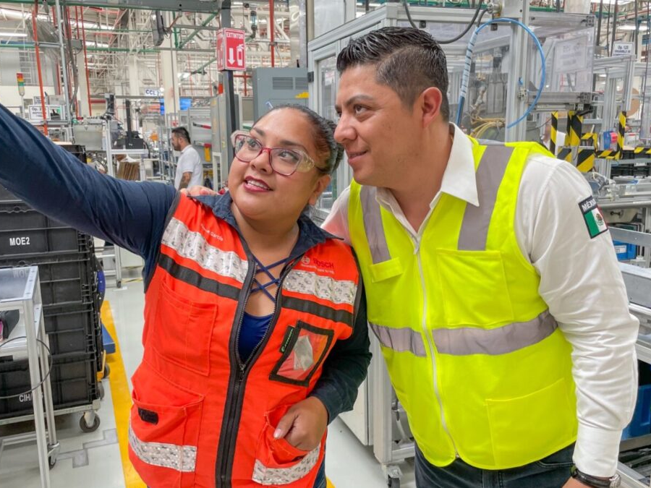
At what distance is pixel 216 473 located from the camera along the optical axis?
3.80ft

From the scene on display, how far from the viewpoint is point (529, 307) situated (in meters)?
1.16

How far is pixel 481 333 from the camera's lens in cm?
116

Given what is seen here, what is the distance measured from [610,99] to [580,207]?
5.04 meters

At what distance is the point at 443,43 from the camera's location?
8.07 ft

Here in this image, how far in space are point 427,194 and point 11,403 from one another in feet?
9.49

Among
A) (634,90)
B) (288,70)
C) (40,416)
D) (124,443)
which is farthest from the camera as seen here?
(634,90)

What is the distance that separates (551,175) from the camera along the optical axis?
3.61 ft

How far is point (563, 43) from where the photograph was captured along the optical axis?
9.03 ft

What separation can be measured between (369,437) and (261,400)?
1878 millimetres

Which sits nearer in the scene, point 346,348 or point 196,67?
point 346,348

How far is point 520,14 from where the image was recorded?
2442 mm

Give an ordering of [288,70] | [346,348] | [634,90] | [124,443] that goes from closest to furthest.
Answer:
[346,348]
[124,443]
[288,70]
[634,90]

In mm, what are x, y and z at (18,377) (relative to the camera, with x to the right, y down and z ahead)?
(-1765, 769, 2994)

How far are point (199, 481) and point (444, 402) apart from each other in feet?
1.90

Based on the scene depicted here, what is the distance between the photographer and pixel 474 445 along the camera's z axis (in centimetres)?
122

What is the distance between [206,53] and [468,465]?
55.0ft

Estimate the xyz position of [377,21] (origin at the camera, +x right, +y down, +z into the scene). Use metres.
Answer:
(0.23, -0.98, 2.34)

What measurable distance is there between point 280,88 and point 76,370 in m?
3.11

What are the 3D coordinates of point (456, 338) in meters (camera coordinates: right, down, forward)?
(0.29, 0.21, 1.18)

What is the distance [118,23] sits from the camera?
13.6 meters

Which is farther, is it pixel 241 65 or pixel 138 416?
pixel 241 65

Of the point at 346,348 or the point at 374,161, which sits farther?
the point at 346,348
